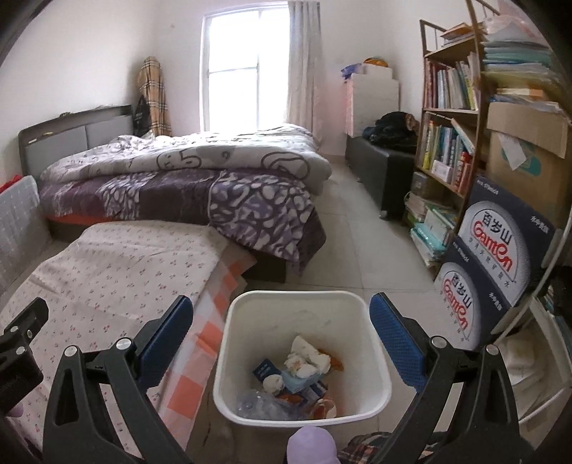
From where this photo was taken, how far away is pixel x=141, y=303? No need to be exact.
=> Estimated at 13 inches.
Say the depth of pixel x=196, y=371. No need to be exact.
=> 10 inches from the camera.
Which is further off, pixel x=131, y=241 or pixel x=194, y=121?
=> pixel x=194, y=121
